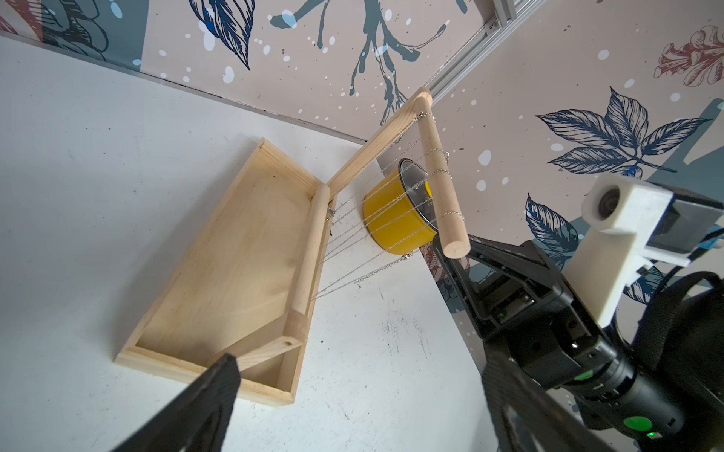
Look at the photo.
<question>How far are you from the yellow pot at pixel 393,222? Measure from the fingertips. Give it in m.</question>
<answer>0.405m</answer>
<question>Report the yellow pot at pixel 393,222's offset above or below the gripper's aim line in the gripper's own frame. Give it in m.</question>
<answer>down by 0.136m</answer>
